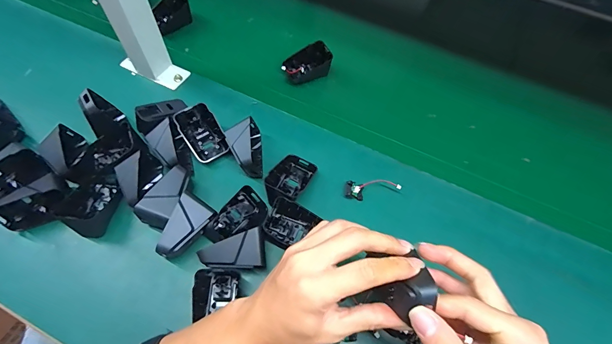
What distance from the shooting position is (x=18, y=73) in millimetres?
499

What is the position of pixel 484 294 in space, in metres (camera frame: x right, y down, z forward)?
(0.139, 0.095, 0.252)

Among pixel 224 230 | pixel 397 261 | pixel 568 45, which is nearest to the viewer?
pixel 397 261

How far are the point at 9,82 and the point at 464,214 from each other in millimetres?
677

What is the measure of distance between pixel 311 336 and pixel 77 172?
367 mm

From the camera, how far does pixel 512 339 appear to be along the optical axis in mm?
212

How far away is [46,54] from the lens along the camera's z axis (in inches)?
20.08

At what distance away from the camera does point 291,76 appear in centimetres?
48.9

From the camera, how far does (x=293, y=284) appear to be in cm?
23.7

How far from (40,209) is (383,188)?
414mm

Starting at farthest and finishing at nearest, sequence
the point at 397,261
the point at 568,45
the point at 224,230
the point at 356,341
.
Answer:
1. the point at 568,45
2. the point at 224,230
3. the point at 356,341
4. the point at 397,261

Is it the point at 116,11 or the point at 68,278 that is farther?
the point at 116,11

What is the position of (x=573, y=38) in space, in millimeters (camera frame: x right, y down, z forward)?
(1526, -761, 1845)

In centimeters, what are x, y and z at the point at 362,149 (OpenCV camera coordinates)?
(7.7, -3.0, 44.0)

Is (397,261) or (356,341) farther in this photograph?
(356,341)

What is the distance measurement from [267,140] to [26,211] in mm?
293

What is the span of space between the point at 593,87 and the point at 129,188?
2.511 metres

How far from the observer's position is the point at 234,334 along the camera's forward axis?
259 millimetres

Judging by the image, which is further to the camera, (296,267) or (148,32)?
(148,32)

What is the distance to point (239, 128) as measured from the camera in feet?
1.346

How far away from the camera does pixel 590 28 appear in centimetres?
176.6

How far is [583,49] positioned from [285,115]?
2209mm

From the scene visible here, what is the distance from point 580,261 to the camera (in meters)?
0.376
